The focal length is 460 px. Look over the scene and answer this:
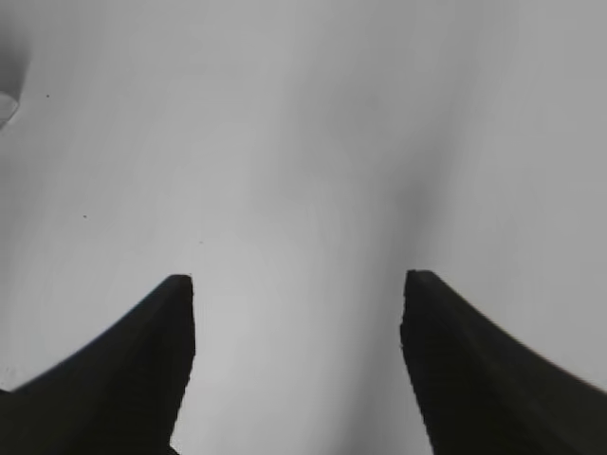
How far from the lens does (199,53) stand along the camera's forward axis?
390mm

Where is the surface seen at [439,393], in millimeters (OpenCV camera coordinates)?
(28, 38, 97)

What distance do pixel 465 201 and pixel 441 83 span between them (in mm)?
100

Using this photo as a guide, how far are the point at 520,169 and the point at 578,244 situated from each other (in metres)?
0.079

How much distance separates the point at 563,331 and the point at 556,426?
387mm

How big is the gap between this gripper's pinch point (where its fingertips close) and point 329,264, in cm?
27.2

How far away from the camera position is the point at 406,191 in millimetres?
391

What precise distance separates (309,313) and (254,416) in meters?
0.098

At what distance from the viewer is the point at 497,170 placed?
39.1 cm

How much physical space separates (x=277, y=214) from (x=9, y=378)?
26.3cm

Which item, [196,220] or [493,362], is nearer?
[493,362]

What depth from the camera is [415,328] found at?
11.0 cm

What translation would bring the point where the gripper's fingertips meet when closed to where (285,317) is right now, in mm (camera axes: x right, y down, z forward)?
(-16, 65, 271)

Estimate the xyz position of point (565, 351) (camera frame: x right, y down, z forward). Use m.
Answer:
(0.217, 0.118, 0.393)

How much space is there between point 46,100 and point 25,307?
6.82 inches

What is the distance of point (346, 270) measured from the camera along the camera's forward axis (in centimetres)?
39.2

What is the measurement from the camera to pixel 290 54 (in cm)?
39.0

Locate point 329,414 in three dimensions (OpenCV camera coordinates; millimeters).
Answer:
(20, 172, 393)

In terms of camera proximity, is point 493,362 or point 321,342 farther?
point 321,342

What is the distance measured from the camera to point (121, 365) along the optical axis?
0.256 ft

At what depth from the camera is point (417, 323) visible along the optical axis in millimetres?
108

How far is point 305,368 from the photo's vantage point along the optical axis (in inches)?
15.46

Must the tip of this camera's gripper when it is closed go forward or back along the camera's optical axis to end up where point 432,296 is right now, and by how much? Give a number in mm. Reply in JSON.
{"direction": "back", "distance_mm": 19}

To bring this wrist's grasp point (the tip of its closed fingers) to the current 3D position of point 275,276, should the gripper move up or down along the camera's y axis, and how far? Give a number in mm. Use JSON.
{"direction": "down", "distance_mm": 30}
